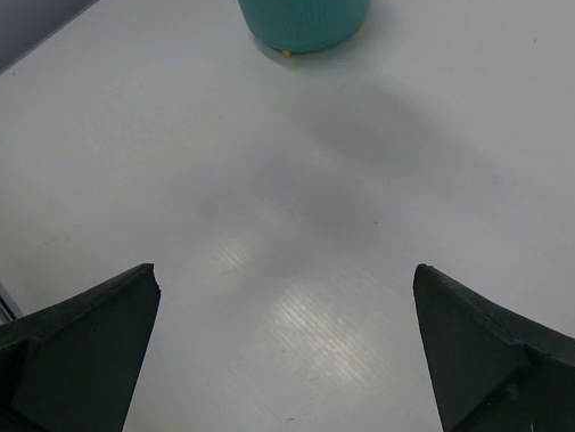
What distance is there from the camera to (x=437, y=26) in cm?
49.2

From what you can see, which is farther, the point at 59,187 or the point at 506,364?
the point at 59,187

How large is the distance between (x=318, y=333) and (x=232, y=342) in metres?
0.072

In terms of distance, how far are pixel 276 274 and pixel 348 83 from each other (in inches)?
8.74

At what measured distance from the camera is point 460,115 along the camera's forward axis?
43.4 cm

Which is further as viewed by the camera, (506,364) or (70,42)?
(70,42)

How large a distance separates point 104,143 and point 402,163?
1.052ft

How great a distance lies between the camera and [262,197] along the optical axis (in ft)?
1.413

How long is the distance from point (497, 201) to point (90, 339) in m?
0.369

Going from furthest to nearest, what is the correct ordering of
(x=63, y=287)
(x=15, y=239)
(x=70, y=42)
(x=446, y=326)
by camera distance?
(x=70, y=42), (x=15, y=239), (x=63, y=287), (x=446, y=326)

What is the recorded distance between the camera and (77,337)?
9.9 cm

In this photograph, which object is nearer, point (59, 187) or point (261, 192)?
point (261, 192)

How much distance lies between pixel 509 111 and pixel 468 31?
0.115 m

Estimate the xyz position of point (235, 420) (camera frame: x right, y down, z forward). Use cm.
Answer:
(-4.1, 15.9, 34.6)

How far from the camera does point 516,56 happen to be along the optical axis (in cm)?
45.6

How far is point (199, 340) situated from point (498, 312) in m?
0.317

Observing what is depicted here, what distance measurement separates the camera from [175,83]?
1.700 ft

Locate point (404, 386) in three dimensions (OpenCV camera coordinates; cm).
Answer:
(8.9, 13.0, 33.5)

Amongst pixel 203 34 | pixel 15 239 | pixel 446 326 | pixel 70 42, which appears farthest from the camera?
pixel 70 42

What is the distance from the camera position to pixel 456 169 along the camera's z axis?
1.342 ft

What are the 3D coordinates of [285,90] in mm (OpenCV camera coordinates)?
(-2, -136, 486)

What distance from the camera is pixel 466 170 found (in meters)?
0.407

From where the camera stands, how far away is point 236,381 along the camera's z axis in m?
0.359
